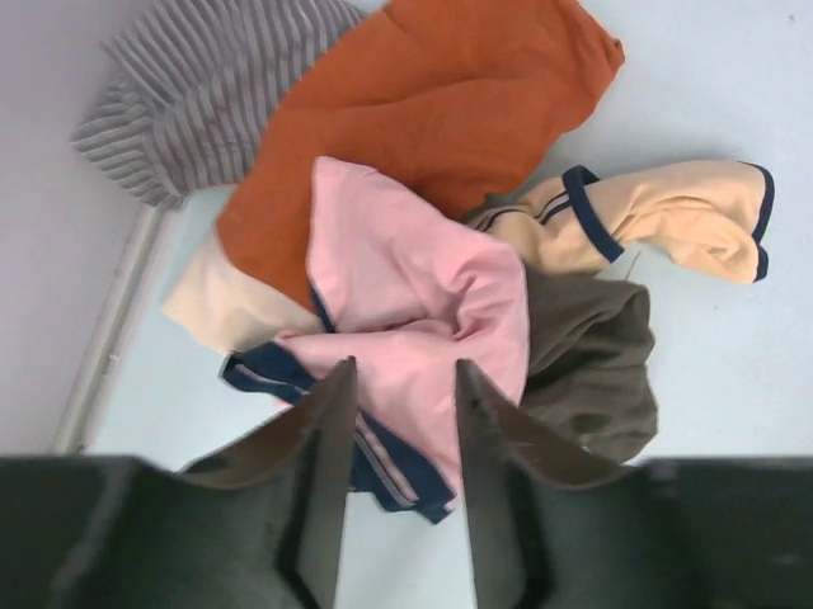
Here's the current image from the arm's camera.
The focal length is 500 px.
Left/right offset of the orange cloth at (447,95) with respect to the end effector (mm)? 20mm to the right
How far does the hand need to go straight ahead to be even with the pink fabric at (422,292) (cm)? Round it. 6cm
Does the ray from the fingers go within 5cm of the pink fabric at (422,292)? Yep
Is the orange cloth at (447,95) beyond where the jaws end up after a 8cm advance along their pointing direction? Yep
